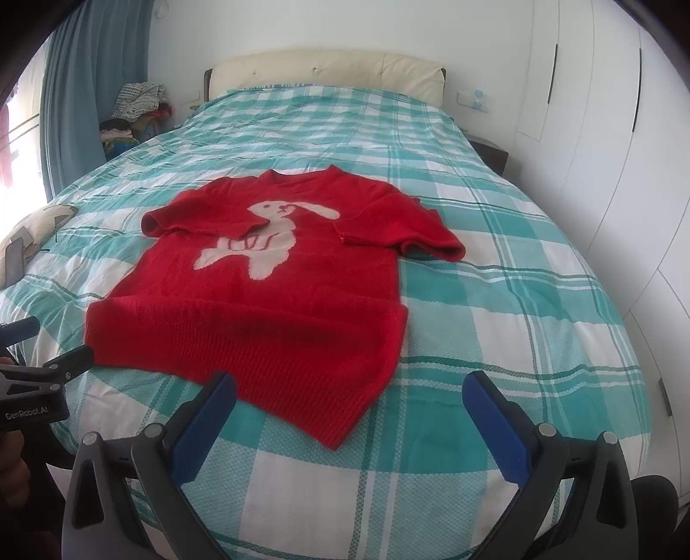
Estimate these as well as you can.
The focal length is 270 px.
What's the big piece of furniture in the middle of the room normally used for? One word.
Sleeping
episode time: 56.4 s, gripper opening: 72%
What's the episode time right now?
56.4 s
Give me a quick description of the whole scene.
A red knitted top with a white rabbit design is laid out on a bed with a teal and white checked cover. There's a blue curtain on the left and white cupboards along the right. Dark gripper jaws with blue pads show at the bottom of the frame.
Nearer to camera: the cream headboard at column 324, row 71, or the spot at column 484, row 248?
spot at column 484, row 248
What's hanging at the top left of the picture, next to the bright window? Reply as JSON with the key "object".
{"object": "blue curtain"}
